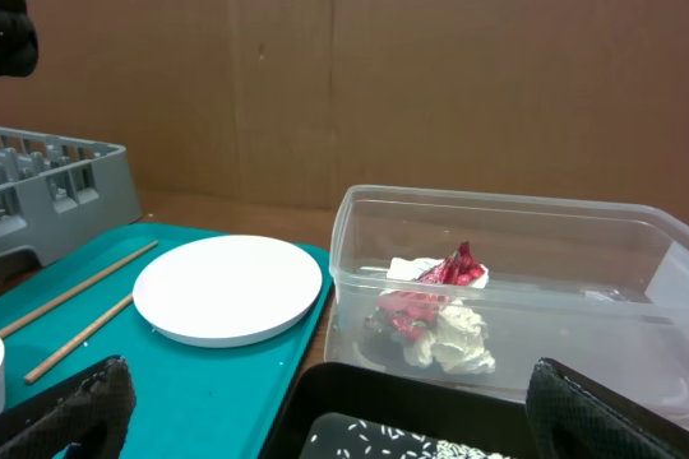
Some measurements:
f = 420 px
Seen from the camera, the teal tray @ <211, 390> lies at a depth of 31.8 cm.
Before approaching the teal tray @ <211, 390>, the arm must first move 9.1 cm to the left and 17.6 cm down.
